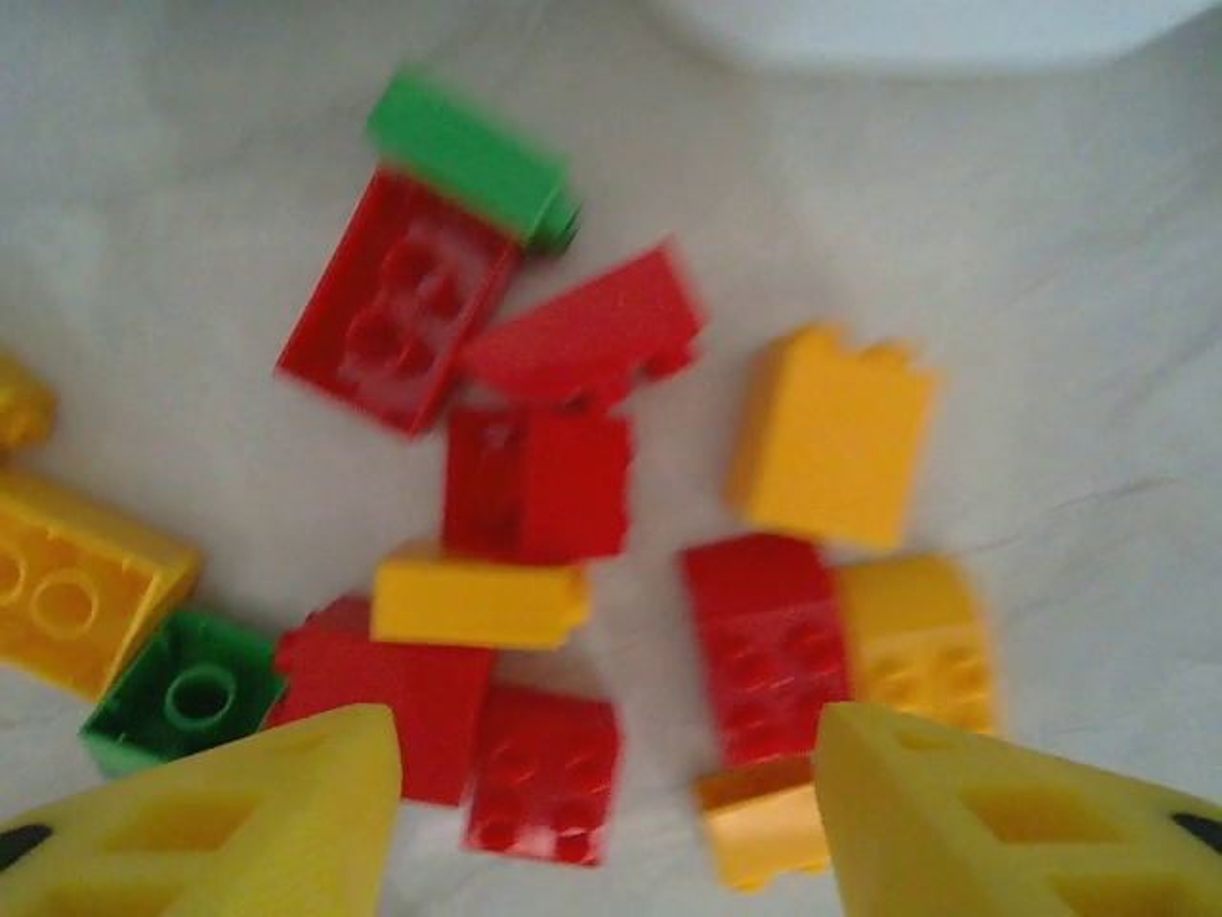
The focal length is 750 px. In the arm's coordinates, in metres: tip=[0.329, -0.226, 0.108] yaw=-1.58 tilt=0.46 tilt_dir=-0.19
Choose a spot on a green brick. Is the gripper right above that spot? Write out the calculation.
Green brick: at (426, 132)
Going straight down, the gripper lands at: (579, 634)
Error right in the image ≈ -0.029 m
Error up in the image ≈ 0.099 m
Image right, in the arm's axes = (cos(yaw), sin(yaw)) = (cos(-1.58), sin(-1.58)) = (-0.009, -1.000)
Image up, in the arm's axes = (-sin(yaw), cos(yaw)) = (1.000, -0.009)
Move = error right × image right + error up × image up = -0.029 × (-0.009, -1.000) + 0.099 × (1.000, -0.009) = (0.099, 0.028) m
Target = tip + move = (0.329, -0.226) + (0.099, 0.028) = (0.428, -0.198) m
Length of the move = √(0.099² + 0.028²) = 0.103 m
Lined up (within 0.02 m)? 0.103 ≥ 0.02, so no
